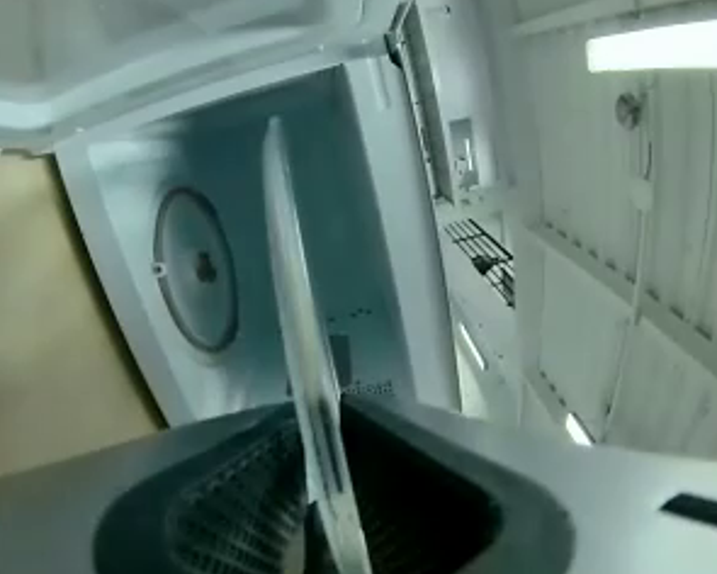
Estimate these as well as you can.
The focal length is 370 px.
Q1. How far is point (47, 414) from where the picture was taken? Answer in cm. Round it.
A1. 18 centimeters

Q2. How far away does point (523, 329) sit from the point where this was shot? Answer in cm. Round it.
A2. 421 centimeters

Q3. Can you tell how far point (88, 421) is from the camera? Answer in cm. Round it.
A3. 22 centimeters

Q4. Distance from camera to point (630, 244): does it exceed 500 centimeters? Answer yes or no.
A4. No

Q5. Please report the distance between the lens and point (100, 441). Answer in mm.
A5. 225 millimeters

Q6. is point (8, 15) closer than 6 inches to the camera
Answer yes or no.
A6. Yes

